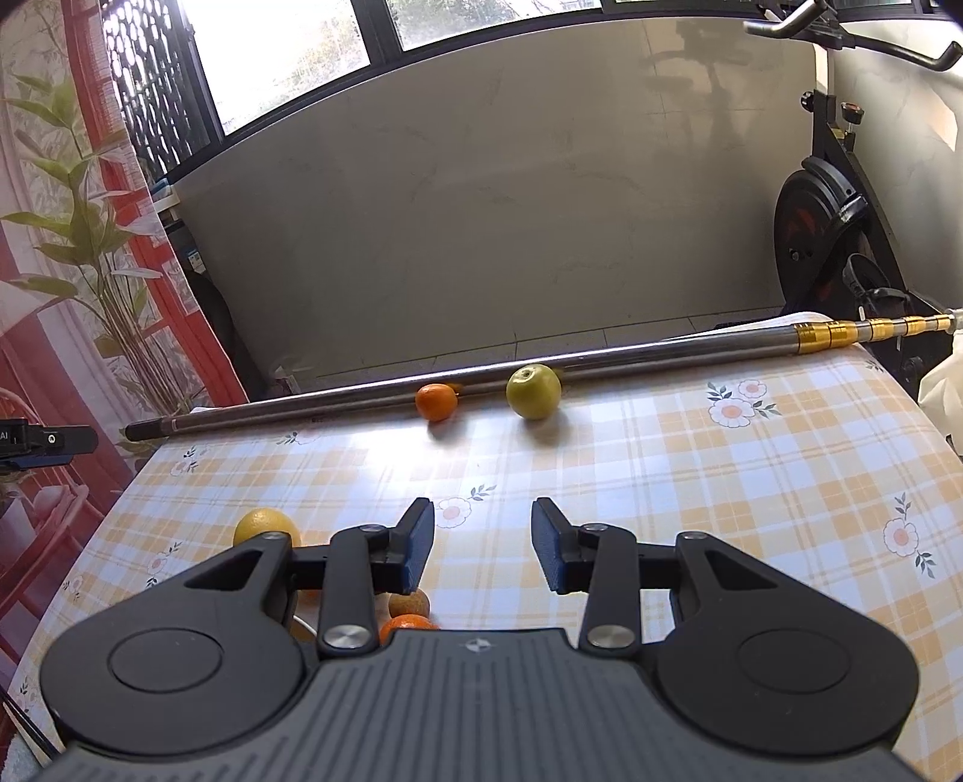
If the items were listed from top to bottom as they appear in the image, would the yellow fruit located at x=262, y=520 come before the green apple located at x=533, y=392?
no
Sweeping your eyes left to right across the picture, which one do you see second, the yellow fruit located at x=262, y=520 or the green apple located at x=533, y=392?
the green apple
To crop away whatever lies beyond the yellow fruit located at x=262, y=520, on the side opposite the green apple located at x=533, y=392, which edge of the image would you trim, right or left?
left
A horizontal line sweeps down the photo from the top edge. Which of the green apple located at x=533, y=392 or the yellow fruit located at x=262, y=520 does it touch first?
the green apple
